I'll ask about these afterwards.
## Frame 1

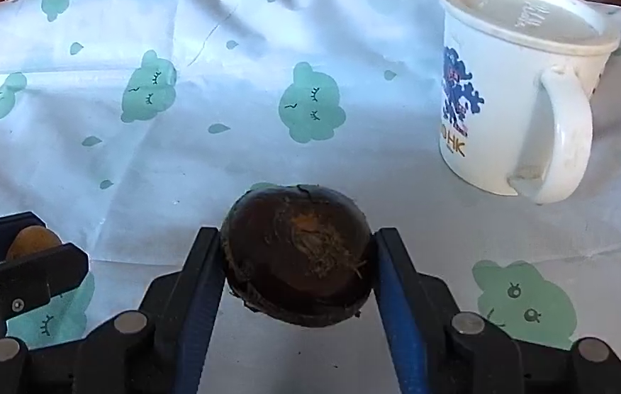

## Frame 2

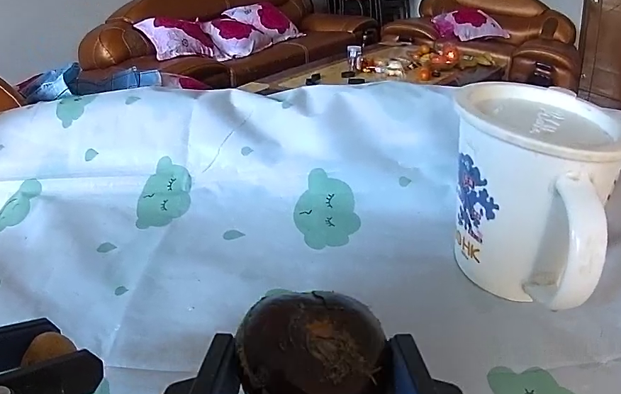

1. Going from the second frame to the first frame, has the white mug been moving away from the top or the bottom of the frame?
The bottom.
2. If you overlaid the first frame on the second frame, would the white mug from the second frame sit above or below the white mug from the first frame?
Below.
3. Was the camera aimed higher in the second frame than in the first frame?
Yes.
